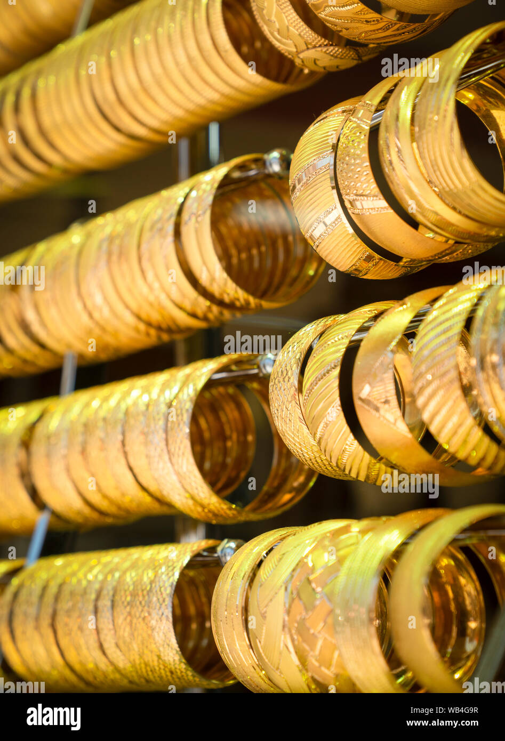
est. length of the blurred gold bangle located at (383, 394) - 6cm.
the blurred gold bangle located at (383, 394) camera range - 51cm.
